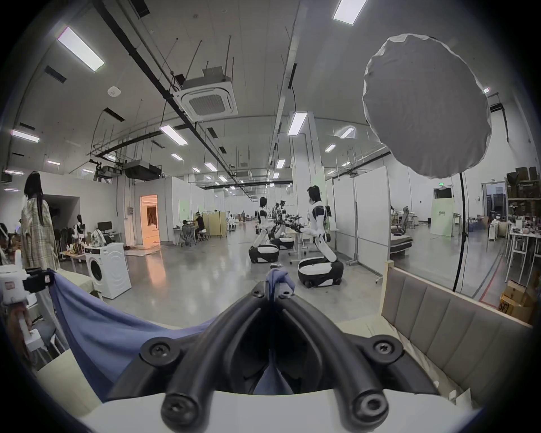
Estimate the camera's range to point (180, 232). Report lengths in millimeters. 6403 mm
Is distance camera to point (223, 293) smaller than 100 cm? no
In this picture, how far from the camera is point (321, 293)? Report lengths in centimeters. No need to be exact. 208 cm
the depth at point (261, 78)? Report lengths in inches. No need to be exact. 146 in
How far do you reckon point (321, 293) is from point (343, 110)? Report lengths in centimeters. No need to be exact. 675 cm
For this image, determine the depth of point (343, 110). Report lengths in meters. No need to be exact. 5.28 m
